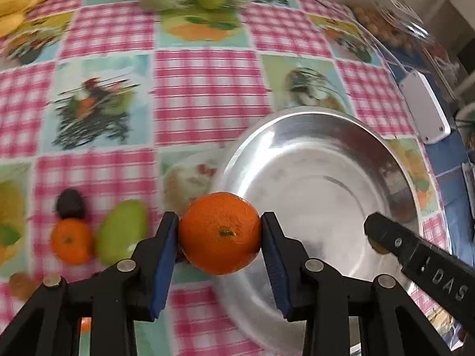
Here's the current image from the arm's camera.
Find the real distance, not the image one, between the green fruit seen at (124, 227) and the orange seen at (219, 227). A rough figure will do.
Approximately 4 inches.
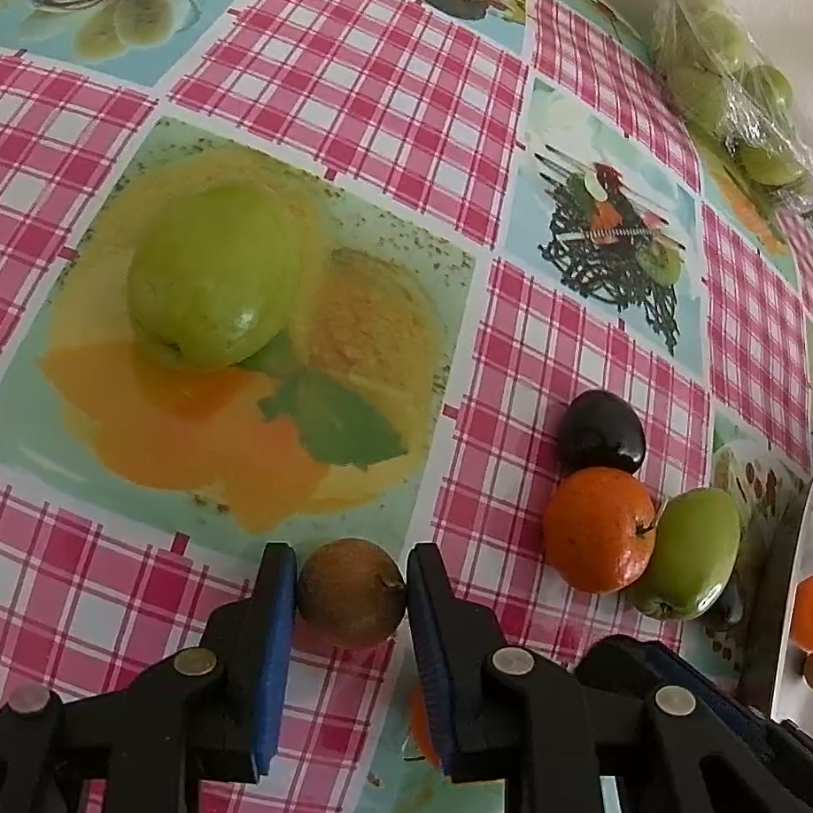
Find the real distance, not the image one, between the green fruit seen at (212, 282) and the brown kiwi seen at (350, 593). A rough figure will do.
Approximately 3 inches.
